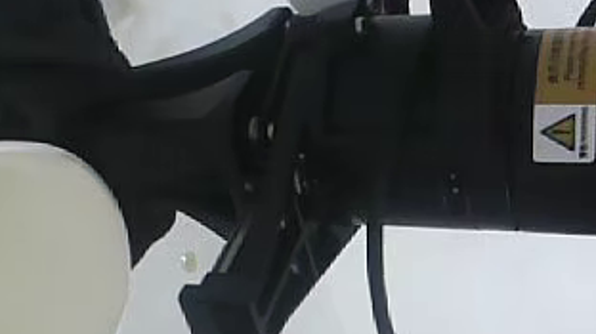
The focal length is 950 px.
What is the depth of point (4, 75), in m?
0.270
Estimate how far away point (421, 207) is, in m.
0.236
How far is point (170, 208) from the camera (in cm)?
26.7
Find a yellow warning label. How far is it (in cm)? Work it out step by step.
Location: (568, 98)
Opposite edges: (562, 162), (570, 29)
Size in the image = √((570 − 562)² + (162 − 29)²) = 133 px
Actual size ≈ 3.2 cm
Distance = focal length × actual size / size in the image = 950 × 3.2 / 133 = 22.9 cm
